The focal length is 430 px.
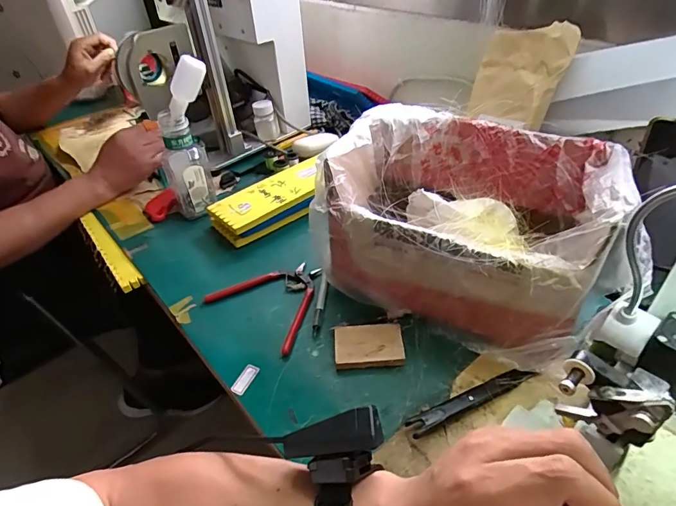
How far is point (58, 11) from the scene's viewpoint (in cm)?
108.4

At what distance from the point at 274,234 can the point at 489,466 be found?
1.493ft

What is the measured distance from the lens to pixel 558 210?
46.2 cm

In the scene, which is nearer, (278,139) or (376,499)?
(376,499)

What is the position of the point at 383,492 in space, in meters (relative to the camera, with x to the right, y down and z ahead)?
(0.032, 0.169, 0.303)

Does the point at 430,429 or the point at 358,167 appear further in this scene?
the point at 358,167

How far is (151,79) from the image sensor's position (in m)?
0.818

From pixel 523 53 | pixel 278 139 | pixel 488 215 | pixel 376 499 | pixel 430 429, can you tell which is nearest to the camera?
pixel 376 499

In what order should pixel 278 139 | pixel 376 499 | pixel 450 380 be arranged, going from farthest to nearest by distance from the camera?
pixel 278 139
pixel 450 380
pixel 376 499

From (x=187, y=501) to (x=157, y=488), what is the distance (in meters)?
0.028

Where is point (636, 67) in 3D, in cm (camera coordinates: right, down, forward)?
(37.5, -23.3, 53.7)

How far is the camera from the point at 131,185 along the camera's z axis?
2.237 ft

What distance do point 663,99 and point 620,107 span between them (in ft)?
0.159

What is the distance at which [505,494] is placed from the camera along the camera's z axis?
0.731ft

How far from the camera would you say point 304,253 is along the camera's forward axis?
57.7cm

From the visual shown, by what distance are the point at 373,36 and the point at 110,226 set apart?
662 mm

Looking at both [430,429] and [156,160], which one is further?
[156,160]

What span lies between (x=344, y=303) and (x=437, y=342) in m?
0.121

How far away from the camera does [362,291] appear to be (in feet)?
1.615

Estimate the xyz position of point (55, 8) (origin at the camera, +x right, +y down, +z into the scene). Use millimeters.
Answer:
(-717, -620, 1085)

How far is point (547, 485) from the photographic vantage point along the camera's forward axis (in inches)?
8.58

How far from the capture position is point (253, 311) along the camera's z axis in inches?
20.28

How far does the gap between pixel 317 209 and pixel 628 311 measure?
11.50 inches
